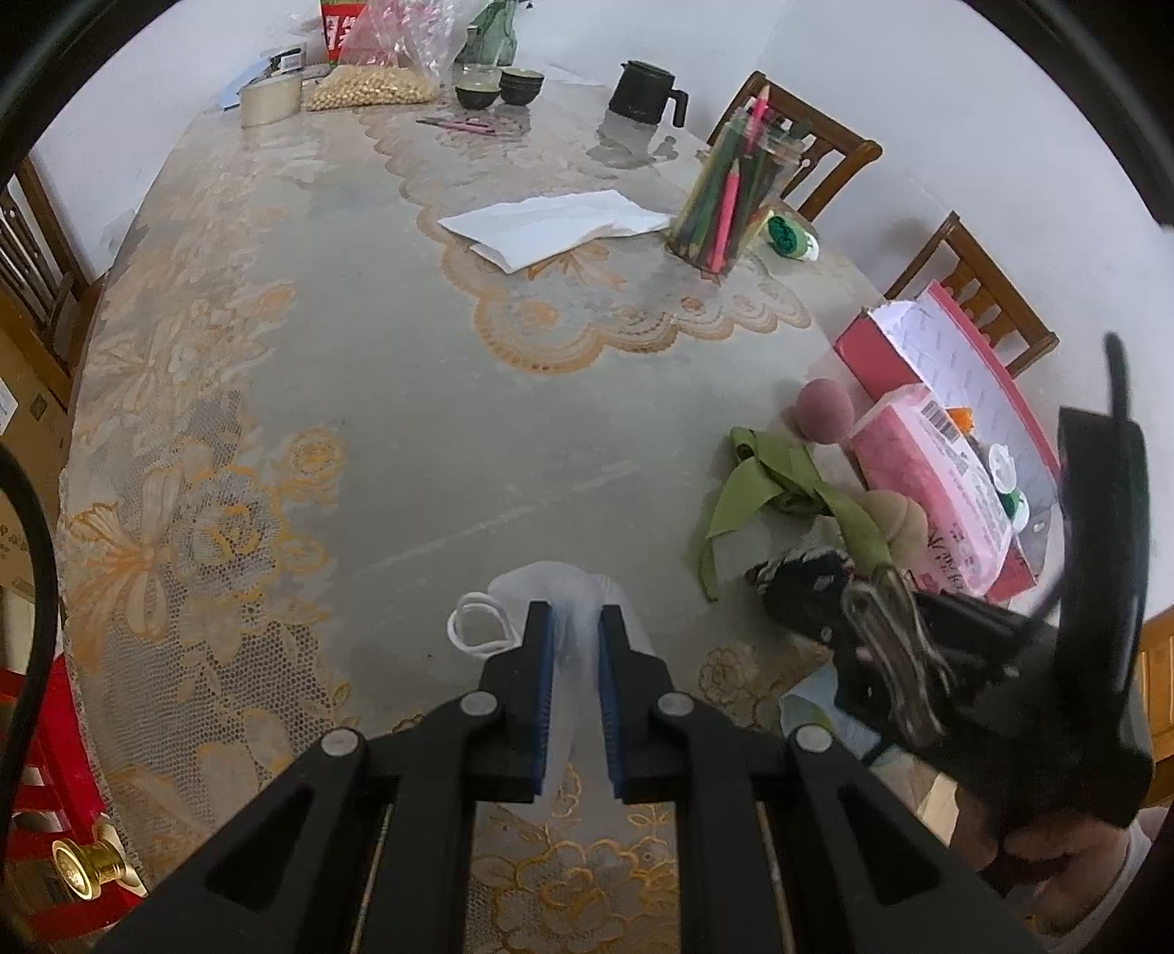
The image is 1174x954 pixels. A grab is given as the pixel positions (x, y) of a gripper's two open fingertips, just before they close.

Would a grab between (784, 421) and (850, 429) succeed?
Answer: No

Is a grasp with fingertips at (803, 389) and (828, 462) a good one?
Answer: Yes

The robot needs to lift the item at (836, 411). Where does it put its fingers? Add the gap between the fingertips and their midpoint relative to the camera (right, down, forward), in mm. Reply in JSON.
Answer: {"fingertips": [[784, 374], [837, 478]], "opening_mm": 79, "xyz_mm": [153, -49, 251]}

